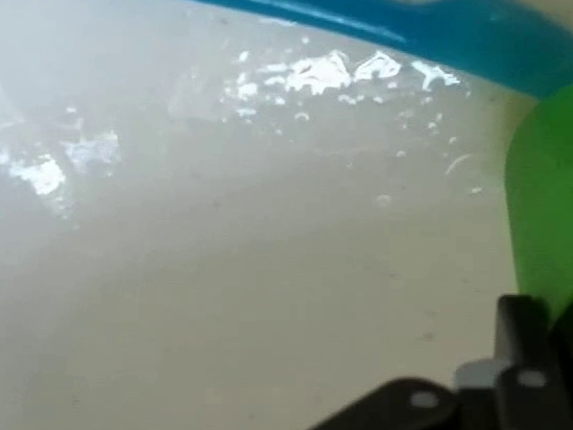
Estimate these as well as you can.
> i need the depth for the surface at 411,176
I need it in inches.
Approximately 9.4 in.
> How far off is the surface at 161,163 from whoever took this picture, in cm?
Approximately 23.9 cm.
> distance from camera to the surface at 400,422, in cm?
Approximately 11.0 cm.
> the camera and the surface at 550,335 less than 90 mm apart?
No.
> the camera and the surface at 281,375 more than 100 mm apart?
Yes.
